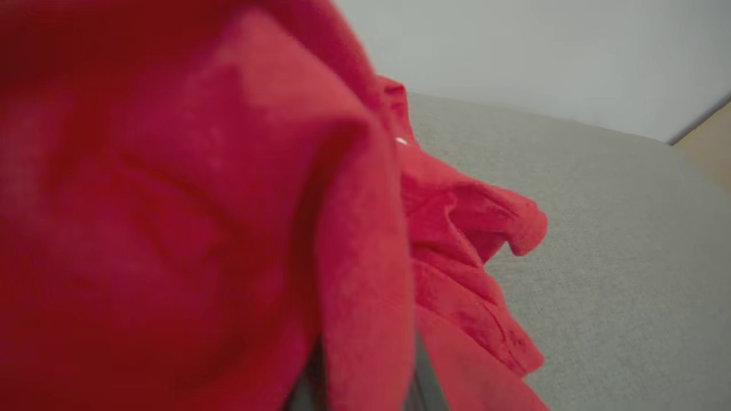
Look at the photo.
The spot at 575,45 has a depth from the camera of 43.4 cm.
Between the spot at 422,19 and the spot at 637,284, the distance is 40.6 cm.
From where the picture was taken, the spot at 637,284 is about 21.9 cm away.
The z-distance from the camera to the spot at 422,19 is 38.4 cm.
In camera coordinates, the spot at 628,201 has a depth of 29.5 cm.
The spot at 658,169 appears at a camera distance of 36.4 cm.
